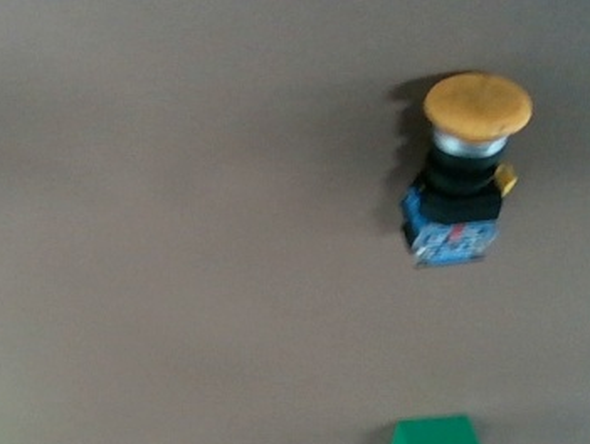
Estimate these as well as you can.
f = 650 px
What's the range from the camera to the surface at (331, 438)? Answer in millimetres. 441 millimetres
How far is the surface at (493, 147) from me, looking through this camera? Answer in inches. 10.5 inches
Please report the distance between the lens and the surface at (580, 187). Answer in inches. 13.0 inches
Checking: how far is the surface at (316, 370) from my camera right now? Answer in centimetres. 39.1 centimetres
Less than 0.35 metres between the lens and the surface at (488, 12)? Yep
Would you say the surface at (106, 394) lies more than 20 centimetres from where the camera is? Yep
